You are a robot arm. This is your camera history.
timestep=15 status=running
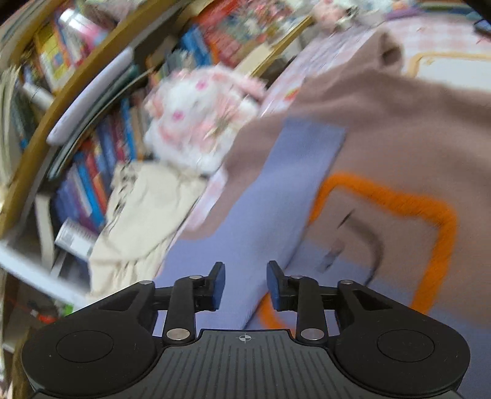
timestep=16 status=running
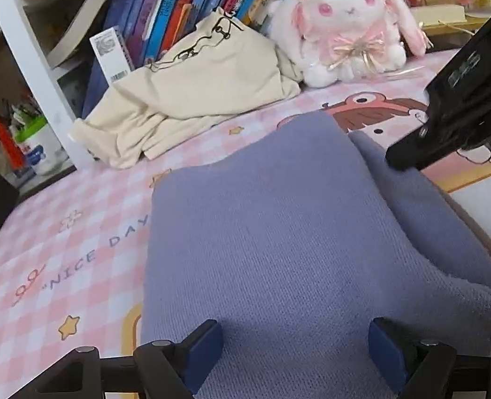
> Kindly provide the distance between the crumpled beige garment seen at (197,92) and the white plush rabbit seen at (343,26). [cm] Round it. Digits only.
21
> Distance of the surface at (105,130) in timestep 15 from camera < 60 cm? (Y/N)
Y
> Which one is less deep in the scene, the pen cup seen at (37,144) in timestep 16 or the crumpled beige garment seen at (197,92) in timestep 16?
crumpled beige garment
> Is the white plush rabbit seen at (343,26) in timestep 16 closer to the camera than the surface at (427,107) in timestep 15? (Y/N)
N
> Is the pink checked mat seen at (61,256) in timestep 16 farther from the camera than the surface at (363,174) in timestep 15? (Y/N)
Y
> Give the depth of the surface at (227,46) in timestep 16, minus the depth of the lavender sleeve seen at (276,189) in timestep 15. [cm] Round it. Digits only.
27
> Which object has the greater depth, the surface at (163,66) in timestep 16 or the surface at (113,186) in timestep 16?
surface at (163,66) in timestep 16
